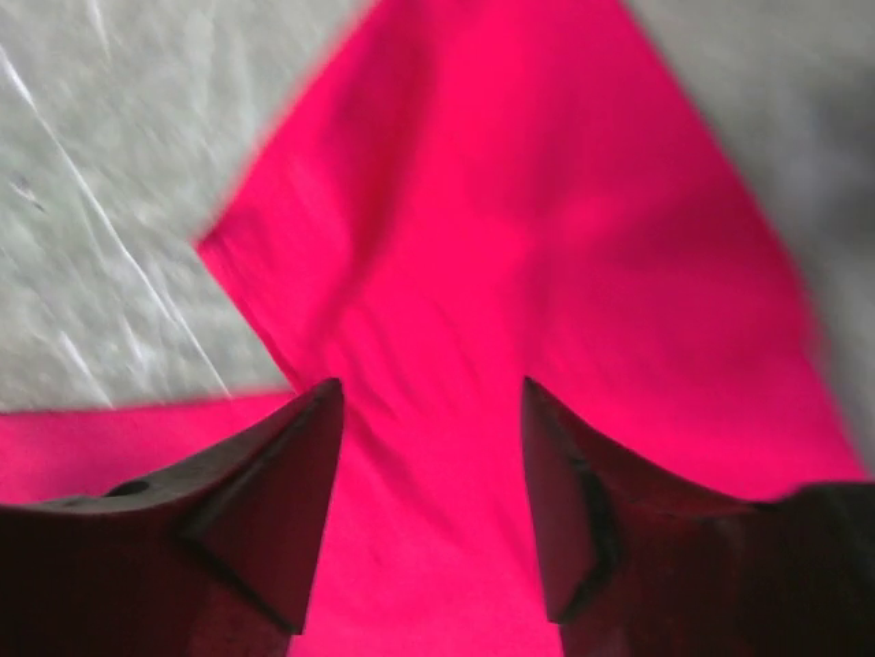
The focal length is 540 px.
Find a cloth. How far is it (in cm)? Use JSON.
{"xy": [494, 199], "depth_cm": 18.6}
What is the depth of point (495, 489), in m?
0.237
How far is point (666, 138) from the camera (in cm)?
15.8
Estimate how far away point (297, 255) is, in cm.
22.6
